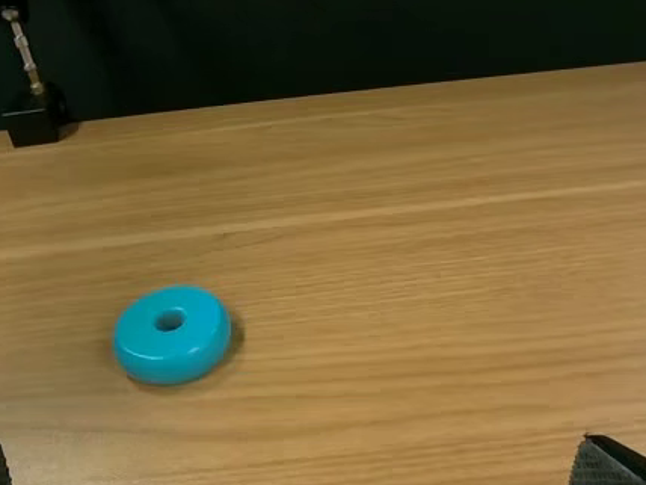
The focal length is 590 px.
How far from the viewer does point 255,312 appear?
0.34 m

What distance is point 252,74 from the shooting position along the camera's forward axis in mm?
692

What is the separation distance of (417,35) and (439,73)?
0.05 metres

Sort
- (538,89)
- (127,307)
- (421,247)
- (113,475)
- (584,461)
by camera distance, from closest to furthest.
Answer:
(584,461) < (113,475) < (127,307) < (421,247) < (538,89)

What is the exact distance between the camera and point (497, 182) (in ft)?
1.46

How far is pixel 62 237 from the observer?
418 millimetres

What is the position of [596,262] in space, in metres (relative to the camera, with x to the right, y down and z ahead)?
(0.164, 0.012, 0.360)

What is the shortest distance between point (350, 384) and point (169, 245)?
6.95 inches

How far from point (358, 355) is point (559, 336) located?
10.5 centimetres

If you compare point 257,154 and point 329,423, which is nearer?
point 329,423

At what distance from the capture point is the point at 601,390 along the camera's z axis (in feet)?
0.93

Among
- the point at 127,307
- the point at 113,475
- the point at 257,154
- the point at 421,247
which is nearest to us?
the point at 113,475

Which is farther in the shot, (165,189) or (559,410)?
(165,189)

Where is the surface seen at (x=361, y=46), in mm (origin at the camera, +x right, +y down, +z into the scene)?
(43, -226, 681)

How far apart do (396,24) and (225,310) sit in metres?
0.46

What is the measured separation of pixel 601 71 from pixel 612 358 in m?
0.41

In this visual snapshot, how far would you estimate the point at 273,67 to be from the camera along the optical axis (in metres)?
0.69

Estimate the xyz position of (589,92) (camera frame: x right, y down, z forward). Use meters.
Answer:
(0.249, -0.140, 0.566)

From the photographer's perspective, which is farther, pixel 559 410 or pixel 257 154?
pixel 257 154

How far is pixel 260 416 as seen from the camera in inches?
10.99

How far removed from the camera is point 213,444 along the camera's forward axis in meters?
0.27

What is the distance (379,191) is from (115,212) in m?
0.20

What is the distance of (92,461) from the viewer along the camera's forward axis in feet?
0.86
